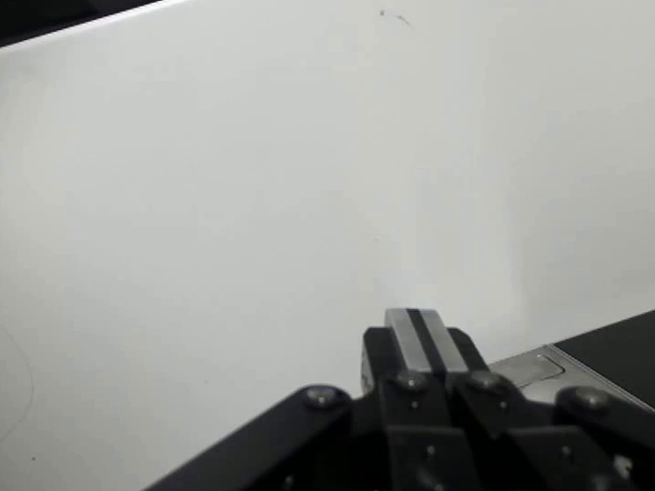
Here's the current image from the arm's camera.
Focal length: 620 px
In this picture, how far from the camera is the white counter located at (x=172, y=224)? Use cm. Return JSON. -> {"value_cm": 37}
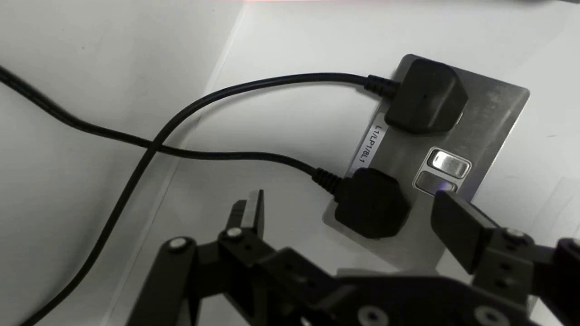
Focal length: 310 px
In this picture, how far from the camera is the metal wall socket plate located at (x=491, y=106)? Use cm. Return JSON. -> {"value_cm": 21}
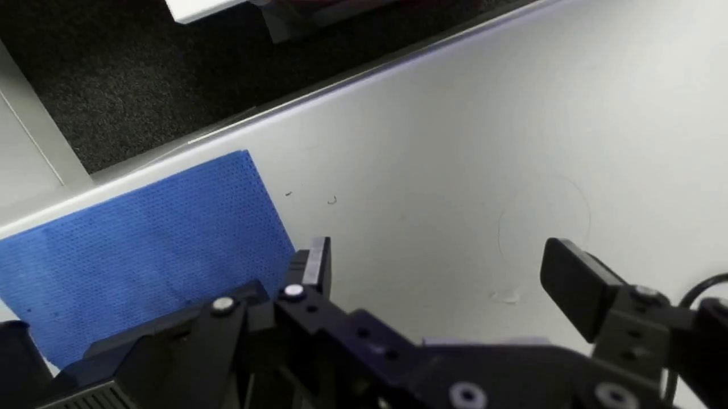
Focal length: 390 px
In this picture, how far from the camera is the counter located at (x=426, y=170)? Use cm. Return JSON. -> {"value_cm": 32}
